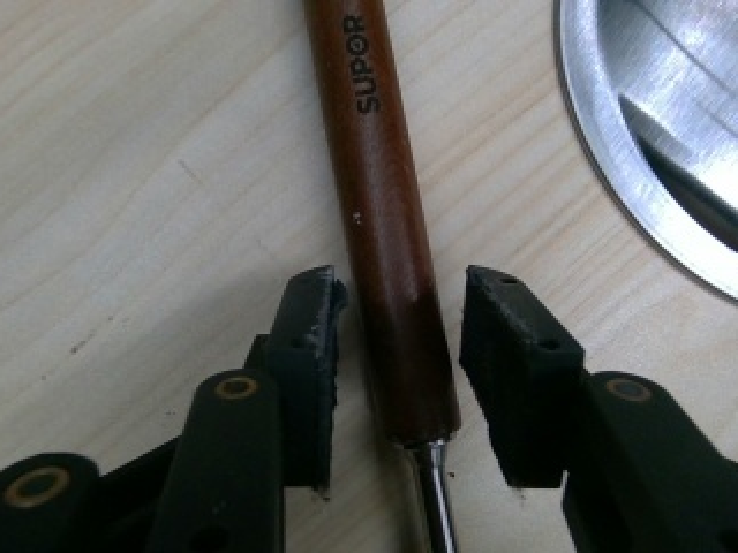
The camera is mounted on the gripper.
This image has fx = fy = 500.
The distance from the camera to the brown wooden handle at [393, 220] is 10.8 cm.
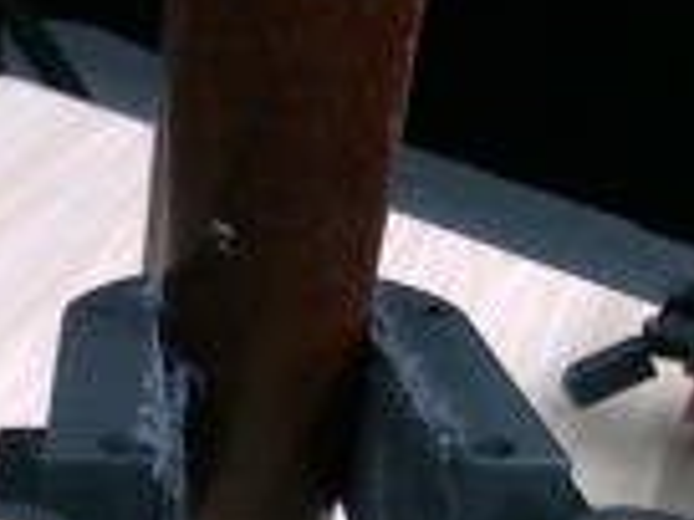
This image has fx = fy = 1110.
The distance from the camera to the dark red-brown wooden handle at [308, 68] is 8.0 cm.
